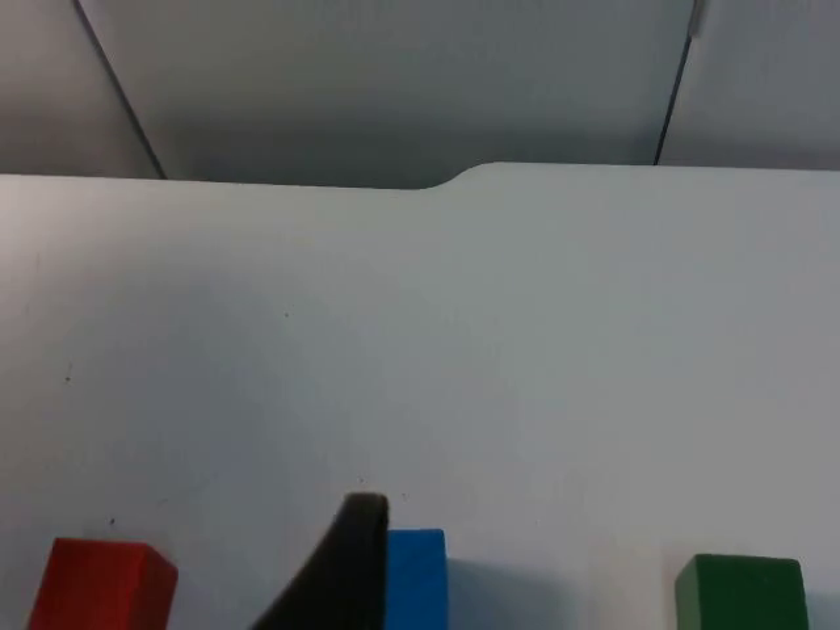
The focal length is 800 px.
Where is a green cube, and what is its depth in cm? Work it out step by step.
Pixel: (742, 595)
Edge pixels: (675, 591), (803, 591)
Size in the image = 803 - 675 = 128 px
Actual size ≈ 6.3 cm
Distance from the camera = focal length × actual size / size in the image = 800 × 6.3 / 128 = 39.4 cm
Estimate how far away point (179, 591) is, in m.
0.443
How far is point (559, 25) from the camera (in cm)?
52.5
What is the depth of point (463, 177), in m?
0.593
